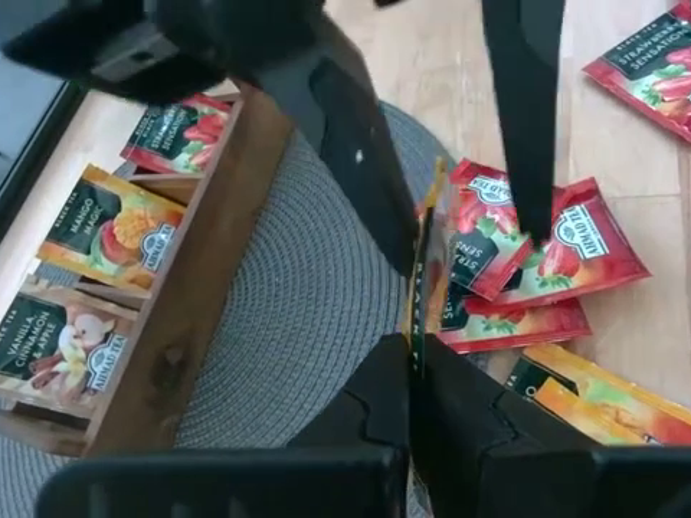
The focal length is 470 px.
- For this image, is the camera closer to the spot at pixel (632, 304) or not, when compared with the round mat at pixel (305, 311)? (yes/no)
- Yes
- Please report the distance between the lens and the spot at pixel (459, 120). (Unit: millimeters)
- 279 mm
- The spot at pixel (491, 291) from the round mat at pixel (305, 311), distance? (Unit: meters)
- 0.108 m
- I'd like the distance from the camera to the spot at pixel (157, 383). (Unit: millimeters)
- 251 mm
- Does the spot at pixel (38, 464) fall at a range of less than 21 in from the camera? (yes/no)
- Yes
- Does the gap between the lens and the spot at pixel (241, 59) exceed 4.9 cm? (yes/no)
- Yes
